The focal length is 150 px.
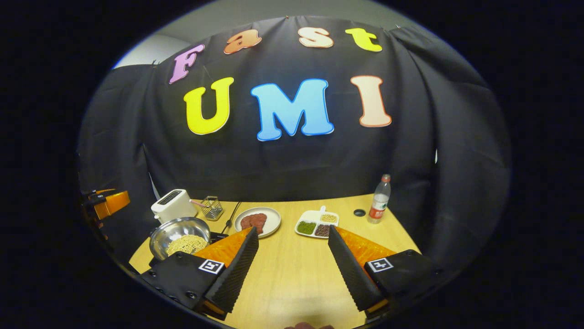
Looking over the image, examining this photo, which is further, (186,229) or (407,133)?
(407,133)

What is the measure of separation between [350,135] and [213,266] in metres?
0.68

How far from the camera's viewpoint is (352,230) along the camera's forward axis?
0.47 meters

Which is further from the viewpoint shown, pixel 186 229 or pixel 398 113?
pixel 398 113

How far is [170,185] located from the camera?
705 mm

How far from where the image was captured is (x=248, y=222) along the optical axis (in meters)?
0.55

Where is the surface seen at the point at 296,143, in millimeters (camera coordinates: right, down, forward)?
(14, -125, 648)

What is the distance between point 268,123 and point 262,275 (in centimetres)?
66.8

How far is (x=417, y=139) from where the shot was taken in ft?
1.83

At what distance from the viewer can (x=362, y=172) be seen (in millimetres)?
665

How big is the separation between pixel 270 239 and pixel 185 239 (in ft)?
1.08

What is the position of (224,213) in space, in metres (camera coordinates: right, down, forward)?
(-0.348, 0.261, 0.653)

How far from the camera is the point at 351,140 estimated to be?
2.045 ft

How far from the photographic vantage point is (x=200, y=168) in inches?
28.30

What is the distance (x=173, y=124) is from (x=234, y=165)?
1.719ft

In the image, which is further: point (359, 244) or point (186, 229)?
point (186, 229)

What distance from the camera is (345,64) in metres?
0.50
